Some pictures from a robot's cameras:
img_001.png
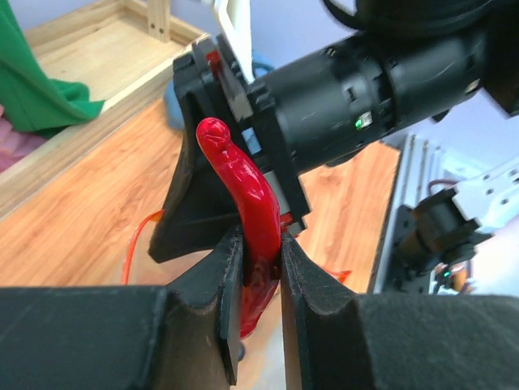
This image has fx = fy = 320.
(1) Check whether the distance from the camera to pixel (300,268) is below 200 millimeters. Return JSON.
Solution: {"result": true}
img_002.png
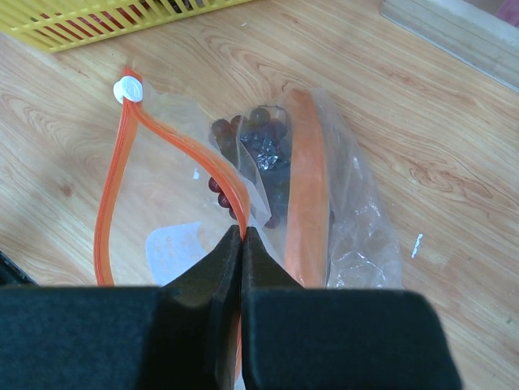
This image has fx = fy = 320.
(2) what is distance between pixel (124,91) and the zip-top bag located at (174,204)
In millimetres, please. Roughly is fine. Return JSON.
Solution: {"result_mm": 203}
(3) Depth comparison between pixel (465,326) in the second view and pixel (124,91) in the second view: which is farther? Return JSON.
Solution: {"result": "pixel (465,326) in the second view"}
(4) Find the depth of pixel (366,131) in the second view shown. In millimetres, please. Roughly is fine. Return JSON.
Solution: {"result_mm": 343}
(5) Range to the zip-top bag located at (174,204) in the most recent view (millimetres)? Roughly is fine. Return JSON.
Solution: {"result_mm": 371}
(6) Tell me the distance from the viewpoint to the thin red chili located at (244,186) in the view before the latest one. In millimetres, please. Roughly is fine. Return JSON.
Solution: {"result_mm": 111}
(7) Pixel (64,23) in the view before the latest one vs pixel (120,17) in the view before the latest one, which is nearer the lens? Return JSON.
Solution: {"result": "pixel (64,23) in the view before the latest one"}
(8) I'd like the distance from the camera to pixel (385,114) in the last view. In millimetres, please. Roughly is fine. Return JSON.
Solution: {"result_mm": 342}
